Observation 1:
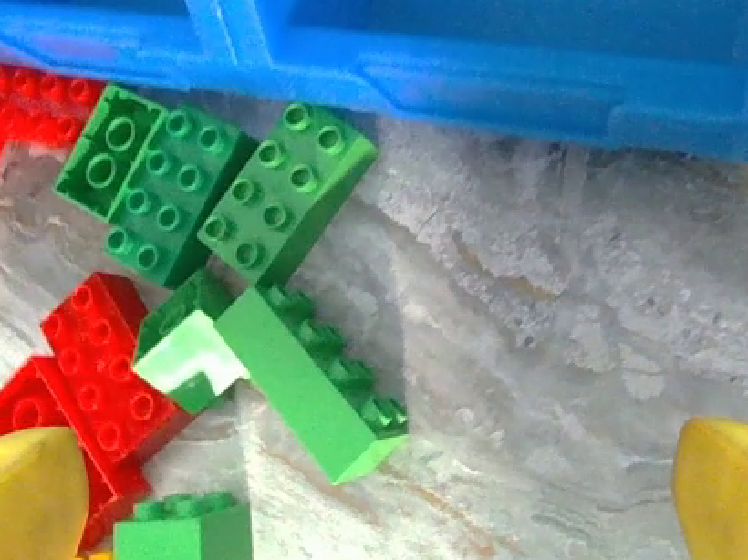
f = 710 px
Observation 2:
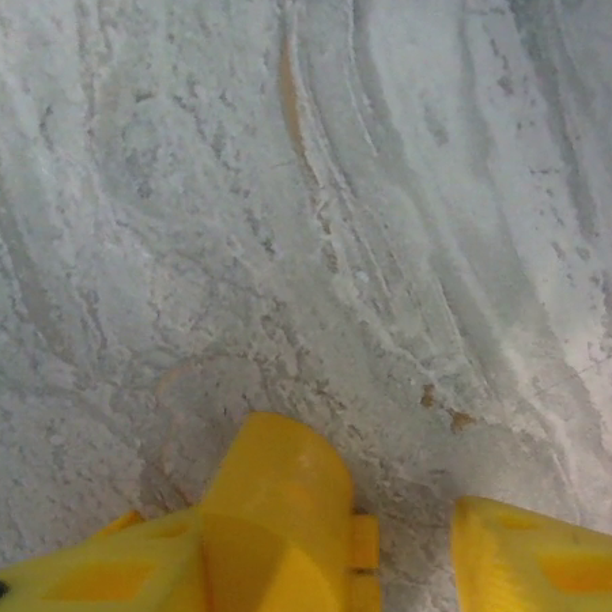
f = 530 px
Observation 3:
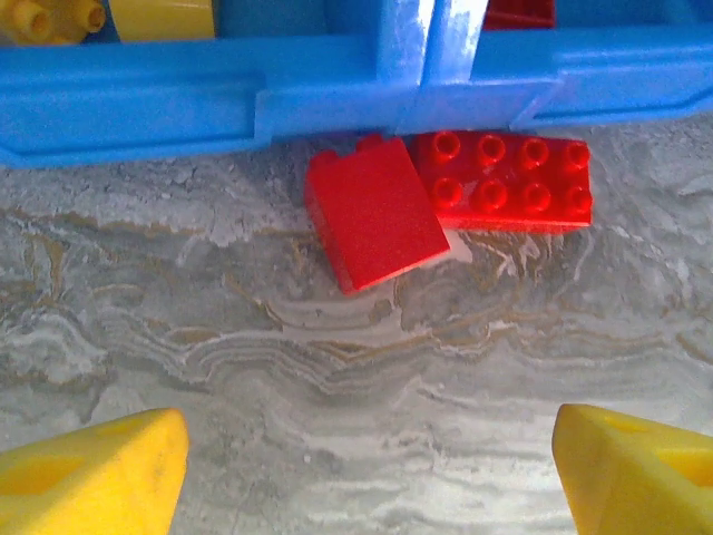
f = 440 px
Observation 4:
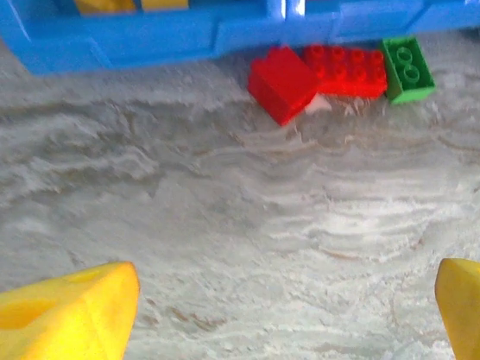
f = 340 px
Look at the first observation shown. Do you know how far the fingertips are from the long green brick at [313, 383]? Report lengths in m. 0.124 metres
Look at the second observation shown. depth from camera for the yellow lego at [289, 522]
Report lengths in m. 0.075 metres
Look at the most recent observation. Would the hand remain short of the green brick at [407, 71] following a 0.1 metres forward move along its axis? yes
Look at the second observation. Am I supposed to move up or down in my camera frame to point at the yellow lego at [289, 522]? up
